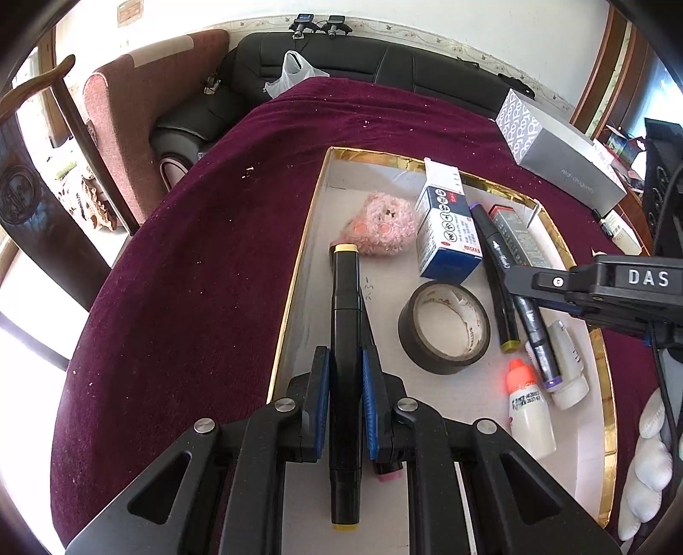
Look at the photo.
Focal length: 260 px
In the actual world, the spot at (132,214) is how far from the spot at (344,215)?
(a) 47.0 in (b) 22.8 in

(b)

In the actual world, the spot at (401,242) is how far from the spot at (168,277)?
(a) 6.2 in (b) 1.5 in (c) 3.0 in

(a)

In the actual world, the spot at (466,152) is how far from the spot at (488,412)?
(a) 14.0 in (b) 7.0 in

(a)

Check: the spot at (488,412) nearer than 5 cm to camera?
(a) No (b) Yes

(a)

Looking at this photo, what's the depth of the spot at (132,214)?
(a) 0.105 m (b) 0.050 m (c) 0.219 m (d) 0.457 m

(d)

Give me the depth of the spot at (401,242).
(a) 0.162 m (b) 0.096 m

(a)

